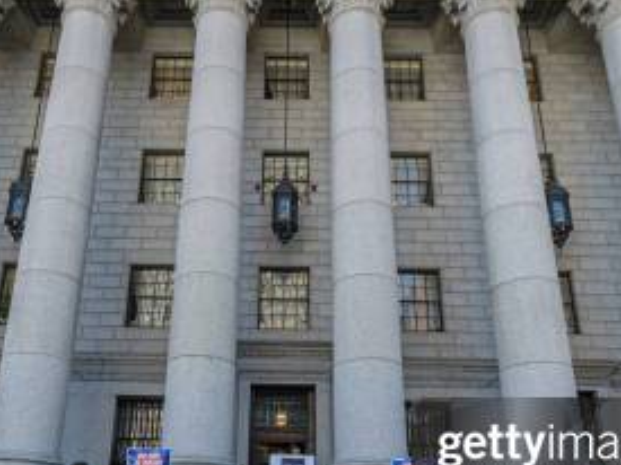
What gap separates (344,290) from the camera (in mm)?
14808

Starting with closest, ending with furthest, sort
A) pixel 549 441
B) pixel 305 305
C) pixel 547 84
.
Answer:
pixel 549 441 < pixel 305 305 < pixel 547 84

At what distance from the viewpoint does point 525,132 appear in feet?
54.5

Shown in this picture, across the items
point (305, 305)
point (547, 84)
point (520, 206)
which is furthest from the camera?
point (547, 84)

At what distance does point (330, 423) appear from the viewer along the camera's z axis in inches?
697

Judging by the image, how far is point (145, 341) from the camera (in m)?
18.4

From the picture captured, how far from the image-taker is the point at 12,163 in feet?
68.4

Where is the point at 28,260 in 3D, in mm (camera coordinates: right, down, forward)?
(-5987, 627, 14765)

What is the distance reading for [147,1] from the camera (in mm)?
22492

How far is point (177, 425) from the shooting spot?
13.2m

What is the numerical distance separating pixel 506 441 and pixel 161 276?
1031cm

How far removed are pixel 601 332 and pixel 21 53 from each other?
1927 cm

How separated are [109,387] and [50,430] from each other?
14.6 ft

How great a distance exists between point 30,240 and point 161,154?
7060 mm

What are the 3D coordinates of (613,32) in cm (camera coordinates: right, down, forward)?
(745, -484, 1839)

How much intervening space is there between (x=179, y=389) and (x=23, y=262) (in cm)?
445

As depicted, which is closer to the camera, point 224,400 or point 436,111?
point 224,400

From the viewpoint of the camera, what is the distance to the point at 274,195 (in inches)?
759

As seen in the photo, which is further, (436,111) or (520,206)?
(436,111)

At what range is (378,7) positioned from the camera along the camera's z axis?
1869 cm

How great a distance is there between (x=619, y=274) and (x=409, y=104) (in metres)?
7.93

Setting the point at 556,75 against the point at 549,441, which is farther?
the point at 556,75

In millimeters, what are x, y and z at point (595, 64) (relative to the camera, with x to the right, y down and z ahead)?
(8927, -5182, 23300)
